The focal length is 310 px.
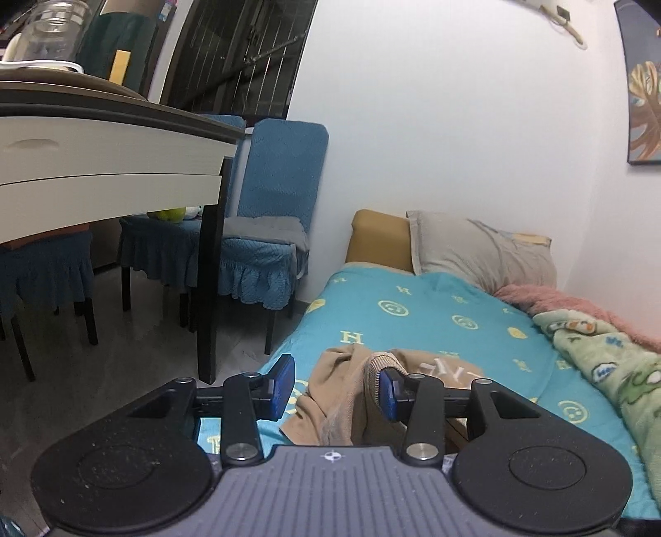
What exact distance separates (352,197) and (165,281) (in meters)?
0.859

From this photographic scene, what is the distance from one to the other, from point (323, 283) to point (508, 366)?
99.0 cm

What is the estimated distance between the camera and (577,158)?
3.401 feet

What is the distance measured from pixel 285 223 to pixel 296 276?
26.9 cm

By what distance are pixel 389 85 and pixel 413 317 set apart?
41.83 inches

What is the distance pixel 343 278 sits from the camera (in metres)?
0.921

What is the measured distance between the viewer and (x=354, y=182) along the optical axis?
1292 mm

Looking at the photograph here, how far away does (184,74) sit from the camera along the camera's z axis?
1.365 meters

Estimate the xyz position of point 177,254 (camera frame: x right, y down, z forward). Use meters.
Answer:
(-0.571, -0.125, 1.018)

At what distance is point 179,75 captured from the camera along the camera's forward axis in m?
1.374

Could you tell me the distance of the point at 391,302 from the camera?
0.774 m

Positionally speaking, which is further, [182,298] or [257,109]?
[257,109]

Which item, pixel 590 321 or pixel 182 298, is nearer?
pixel 590 321

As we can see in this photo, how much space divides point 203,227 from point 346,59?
106.1 cm

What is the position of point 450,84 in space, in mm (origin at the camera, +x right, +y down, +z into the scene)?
(522, -915, 1085)

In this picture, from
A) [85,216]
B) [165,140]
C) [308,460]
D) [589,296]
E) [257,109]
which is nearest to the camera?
[308,460]

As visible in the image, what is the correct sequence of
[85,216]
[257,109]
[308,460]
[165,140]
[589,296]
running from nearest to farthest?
[308,460]
[85,216]
[165,140]
[589,296]
[257,109]

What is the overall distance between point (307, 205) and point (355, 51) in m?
0.792

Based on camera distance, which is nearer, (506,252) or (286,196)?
(506,252)

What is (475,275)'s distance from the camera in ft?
3.430

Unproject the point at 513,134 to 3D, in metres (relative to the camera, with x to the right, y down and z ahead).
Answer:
(0.811, -0.695, 1.089)

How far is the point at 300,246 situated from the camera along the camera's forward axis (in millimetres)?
1077

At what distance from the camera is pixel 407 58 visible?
108.6 cm
